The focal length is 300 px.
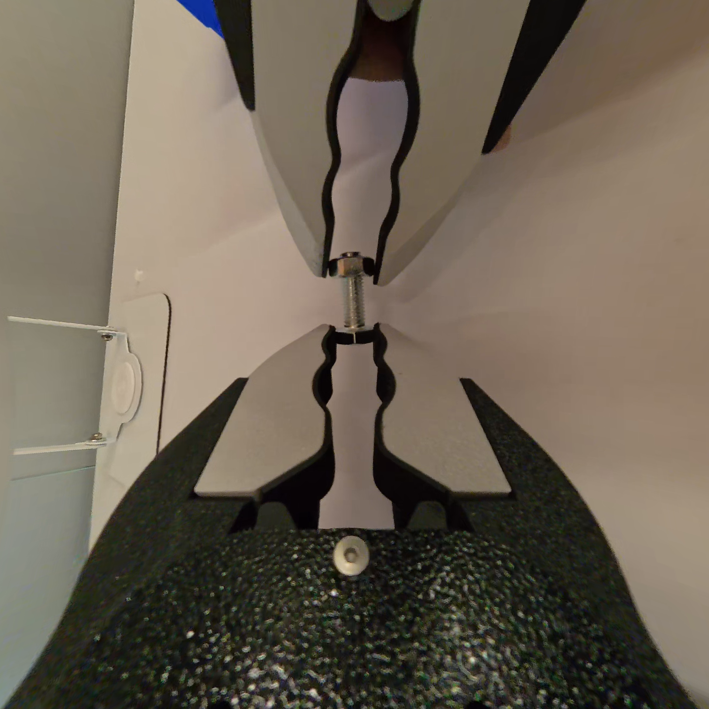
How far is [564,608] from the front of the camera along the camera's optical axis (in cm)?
4.5

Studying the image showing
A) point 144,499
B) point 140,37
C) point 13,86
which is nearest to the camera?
point 144,499

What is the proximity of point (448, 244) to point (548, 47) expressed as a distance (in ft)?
0.27

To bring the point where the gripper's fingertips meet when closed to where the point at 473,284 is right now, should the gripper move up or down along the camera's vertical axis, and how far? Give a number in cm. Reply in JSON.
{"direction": "up", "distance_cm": 2.5}

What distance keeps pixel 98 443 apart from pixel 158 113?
16.96 inches

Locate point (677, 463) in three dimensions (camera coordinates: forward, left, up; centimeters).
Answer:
(10.3, -11.1, -3.8)

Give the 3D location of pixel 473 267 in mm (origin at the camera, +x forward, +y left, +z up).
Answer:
(148, -59, 43)

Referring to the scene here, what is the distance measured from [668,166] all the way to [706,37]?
47 millimetres

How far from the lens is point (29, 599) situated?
0.37m

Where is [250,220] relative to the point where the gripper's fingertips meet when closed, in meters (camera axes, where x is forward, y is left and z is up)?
(0.114, 0.090, 0.107)

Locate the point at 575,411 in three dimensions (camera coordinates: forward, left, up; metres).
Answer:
(0.120, -0.089, -0.023)

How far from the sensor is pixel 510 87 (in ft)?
0.27

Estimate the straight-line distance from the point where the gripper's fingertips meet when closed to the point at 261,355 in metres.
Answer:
0.12

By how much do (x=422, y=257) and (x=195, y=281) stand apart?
243 mm

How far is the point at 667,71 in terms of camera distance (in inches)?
4.46

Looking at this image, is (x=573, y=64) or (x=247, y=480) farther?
(x=573, y=64)

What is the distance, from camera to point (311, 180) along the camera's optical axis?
0.314 feet

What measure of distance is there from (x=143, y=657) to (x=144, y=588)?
0.01 metres

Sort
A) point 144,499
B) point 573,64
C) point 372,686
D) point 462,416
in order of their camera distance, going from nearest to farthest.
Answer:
1. point 372,686
2. point 144,499
3. point 462,416
4. point 573,64

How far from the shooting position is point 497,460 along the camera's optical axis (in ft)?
0.23

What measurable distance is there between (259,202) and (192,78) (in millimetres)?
239

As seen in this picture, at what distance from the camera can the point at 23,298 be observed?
38.2 cm

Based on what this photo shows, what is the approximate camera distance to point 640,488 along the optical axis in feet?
0.35

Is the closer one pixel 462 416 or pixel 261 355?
pixel 462 416

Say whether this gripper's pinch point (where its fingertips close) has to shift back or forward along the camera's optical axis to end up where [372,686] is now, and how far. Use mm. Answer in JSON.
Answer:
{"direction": "back", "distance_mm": 106}

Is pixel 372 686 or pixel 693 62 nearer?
pixel 372 686

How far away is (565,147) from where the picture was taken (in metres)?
0.13
